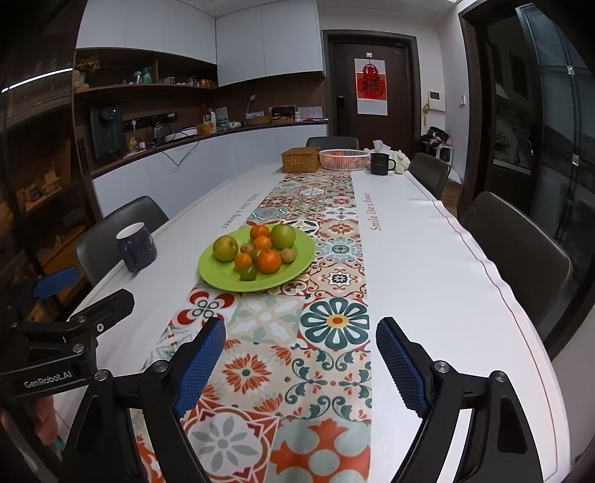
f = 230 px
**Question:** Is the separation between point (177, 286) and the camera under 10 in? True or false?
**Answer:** False.

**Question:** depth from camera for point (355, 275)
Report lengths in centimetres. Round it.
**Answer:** Depth: 37 cm.

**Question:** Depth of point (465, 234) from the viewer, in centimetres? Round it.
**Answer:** About 46 cm from the camera.

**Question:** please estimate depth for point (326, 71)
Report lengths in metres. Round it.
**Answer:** 1.68 m.

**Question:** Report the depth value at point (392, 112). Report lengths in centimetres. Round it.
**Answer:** Its depth is about 197 cm.

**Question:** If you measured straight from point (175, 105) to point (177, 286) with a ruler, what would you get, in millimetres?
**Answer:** Around 2055 mm.

